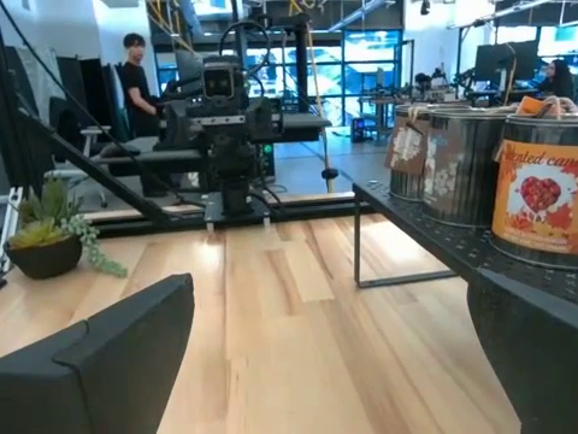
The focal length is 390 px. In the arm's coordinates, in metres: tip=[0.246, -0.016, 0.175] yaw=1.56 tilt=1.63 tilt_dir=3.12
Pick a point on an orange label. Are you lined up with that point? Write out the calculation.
Orange label: at (556, 186)
Where the gripper would land if lowered straight down: below the picture
Offset right in the picture ~ 0.145 m
Offset up in the picture ~ 0.130 m
Picture right, in the arm's axes = (cos(yaw), sin(yaw)) = (cos(1.56), sin(1.56)) = (0.011, 1.000)
Picture up, in the arm's axes = (-sin(yaw), cos(yaw)) = (-1.000, 0.011)
Move = offset right * picture right + offset up * picture up = 0.145 * (0.011, 1.000) + 0.130 * (-1.000, 0.011) = (-0.128, 0.146) m
Goal = tip + move = (0.246, -0.016) + (-0.128, 0.146) = (0.118, 0.130) m
Distance to move = sqrt((-0.128)**2 + 0.146**2) = 0.194 m
Lined up (within 0.02 m)? 0.194 >= 0.02, so no
